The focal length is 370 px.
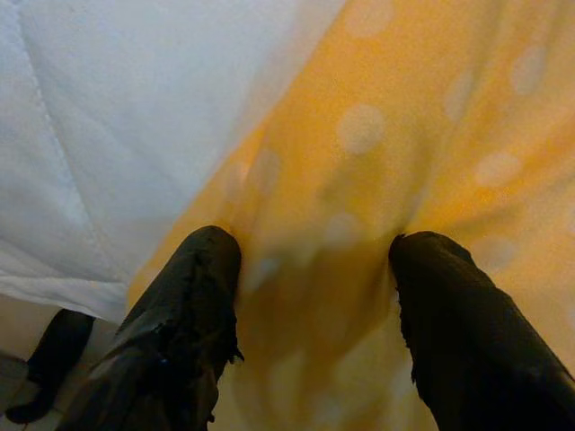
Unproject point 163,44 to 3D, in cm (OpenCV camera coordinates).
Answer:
(-3.1, -4.3, 9.5)

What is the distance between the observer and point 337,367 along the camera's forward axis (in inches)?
4.16

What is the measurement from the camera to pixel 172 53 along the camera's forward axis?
96mm

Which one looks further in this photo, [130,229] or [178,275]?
[130,229]

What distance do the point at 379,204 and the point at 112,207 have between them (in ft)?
0.272

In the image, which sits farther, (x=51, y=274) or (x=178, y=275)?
(x=51, y=274)

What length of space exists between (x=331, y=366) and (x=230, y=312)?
0.154 ft

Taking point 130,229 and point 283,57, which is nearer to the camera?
point 283,57

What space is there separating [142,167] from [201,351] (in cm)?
6.2

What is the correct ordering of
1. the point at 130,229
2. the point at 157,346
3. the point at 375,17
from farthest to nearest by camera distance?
the point at 130,229 > the point at 375,17 > the point at 157,346

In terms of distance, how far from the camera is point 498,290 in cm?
6.9

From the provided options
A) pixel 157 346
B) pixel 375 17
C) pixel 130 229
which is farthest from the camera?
pixel 130 229

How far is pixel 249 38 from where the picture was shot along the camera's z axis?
0.092 m

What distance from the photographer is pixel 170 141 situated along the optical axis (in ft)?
0.335

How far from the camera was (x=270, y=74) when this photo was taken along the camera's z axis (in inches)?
3.60

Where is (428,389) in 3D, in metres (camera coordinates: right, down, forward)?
(0.031, 0.038, 0.076)

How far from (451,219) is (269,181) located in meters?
0.050

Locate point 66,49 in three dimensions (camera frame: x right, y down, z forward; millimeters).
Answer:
(-58, -43, 97)

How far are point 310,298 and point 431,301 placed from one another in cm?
3.4

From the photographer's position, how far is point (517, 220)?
0.316ft

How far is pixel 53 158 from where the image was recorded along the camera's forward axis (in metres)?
0.111

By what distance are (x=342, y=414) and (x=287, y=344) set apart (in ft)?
0.092

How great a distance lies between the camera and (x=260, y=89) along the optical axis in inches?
3.68
